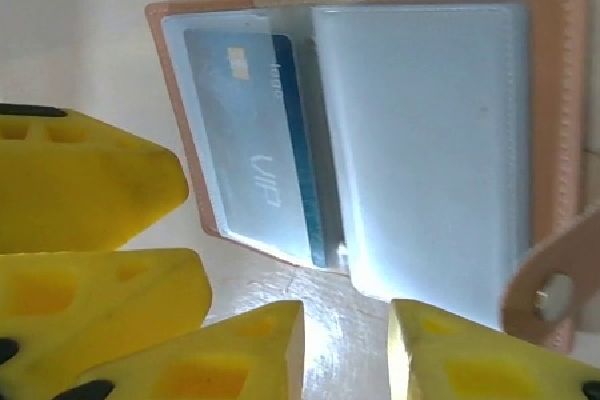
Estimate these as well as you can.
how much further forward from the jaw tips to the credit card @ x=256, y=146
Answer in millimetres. 95 mm in the pointing direction.
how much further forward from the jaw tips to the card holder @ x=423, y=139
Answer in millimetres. 57 mm in the pointing direction.
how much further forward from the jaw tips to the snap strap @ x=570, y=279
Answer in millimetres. 10 mm in the pointing direction.
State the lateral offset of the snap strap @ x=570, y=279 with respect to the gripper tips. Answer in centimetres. About 4.3 cm to the right, I think.
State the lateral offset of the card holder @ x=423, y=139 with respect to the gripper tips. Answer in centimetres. Around 2.0 cm to the right.
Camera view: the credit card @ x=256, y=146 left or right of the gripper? Left!
